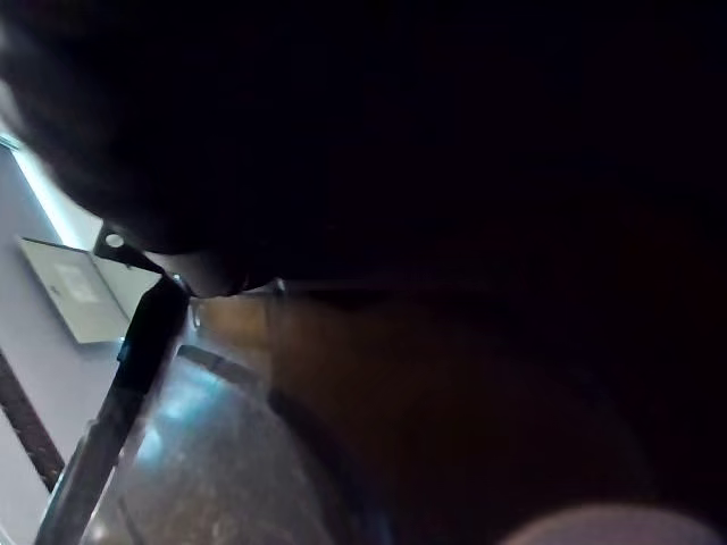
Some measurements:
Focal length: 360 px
closer to camera: the spot at pixel (91, 73) or the spot at pixel (379, 429)? Reply in plain English. -> The nearer one is the spot at pixel (91, 73).
What distance is the spot at pixel (410, 349) from the camera at, in inches? Roughly is fine. Reply in plain English. -> 4 inches, roughly.
What is the Euclidean distance between the spot at pixel (95, 177) and the spot at pixel (379, 429), in inches? Roughly is fine. Reply in plain English. -> I'd say 4 inches.
What's the range from the camera to the spot at pixel (95, 177), in inches? Roughly is fine. Reply in plain English. -> The camera is 4 inches from the spot at pixel (95, 177).
Is the spot at pixel (333, 428) at a shallower depth than the spot at pixel (258, 353)? -> yes
Depth of the spot at pixel (340, 371) from the viewer, in inches? Roughly is fine. Reply in plain English. -> I'd say 5 inches.
I'm wondering how far the spot at pixel (91, 73) is from the spot at pixel (410, 349). In inches, please. Roughly is fine. Reply in plain English. -> 4 inches or so.
